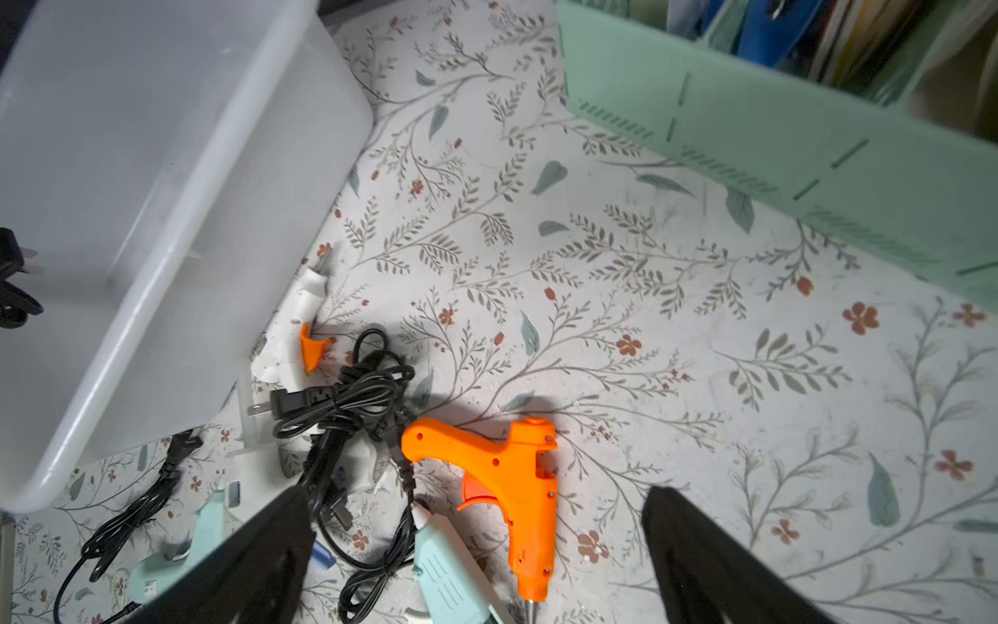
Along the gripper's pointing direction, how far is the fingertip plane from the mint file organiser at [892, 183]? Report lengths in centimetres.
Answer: 11.0
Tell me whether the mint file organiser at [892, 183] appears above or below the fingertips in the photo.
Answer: above
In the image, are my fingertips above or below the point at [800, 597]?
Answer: above
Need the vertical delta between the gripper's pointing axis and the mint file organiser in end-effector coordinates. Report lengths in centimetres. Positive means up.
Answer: 6.3
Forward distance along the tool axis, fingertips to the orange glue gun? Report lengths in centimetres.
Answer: 10.0
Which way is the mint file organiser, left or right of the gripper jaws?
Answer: right
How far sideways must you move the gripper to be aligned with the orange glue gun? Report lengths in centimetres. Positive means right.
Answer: 1.5
